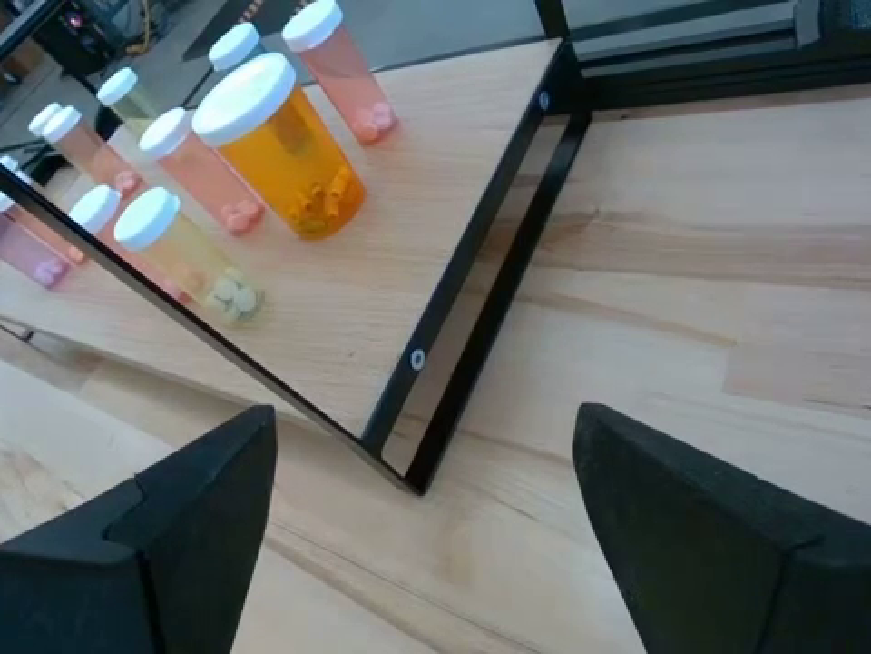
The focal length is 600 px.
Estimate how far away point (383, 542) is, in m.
0.221
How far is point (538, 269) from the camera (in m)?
0.249
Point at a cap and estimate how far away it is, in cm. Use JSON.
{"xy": [247, 97], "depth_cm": 19.7}
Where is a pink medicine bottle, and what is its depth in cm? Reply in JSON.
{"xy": [316, 35], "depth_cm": 22.0}
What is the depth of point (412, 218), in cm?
21.2
